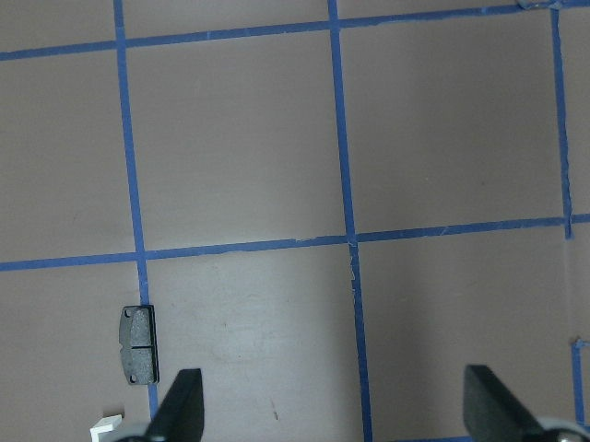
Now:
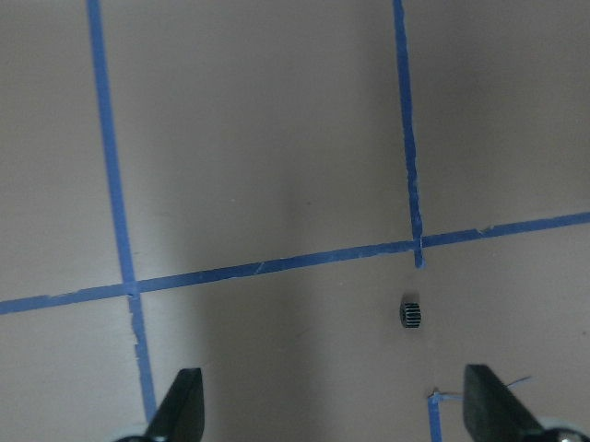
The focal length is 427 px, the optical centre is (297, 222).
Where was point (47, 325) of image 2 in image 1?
[293, 260]
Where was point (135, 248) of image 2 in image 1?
[356, 210]
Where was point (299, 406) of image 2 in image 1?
[468, 339]
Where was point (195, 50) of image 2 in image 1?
[408, 72]
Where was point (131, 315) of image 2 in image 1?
[351, 258]
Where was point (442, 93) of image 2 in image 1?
out of view
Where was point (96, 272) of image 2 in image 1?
[329, 225]
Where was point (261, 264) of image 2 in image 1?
[446, 228]
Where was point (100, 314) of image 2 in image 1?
[329, 255]
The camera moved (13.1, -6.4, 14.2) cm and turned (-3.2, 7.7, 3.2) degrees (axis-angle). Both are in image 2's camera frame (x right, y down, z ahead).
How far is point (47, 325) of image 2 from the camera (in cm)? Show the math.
Match in image 1: (293, 260)
Lens distortion: small
Corrected for the turn = (293, 260) rotated by (3.2, -7.7, -3.2) degrees = (237, 238)
Parallax in x = 237 - 47 = 190 px
Pixels from centre = 237 - 297 = -60 px
Depth = (focal length · move right - pixels from centre · move ahead) / parallax = (427 · 13.1 - (-60) · 14.2) / 190 = (5593.7 - (-852)) / 190 = 6445.7 / 190 = 33.9 cm
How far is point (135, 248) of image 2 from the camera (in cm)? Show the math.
Match in image 1: (356, 210)
Lens distortion: small
Corrected for the turn = (356, 210) rotated by (3.2, -7.7, -3.2) degrees = (297, 185)
Parallax in x = 297 - 135 = 162 px
Pixels from centre = 297 - 297 = 0 px
Depth = (focal length · move right - pixels from centre · move ahead) / parallax = (427 · 13.1 - 0 · 14.2) / 162 = (5593.7 - 0) / 162 = 5593.7 / 162 = 34.5 cm
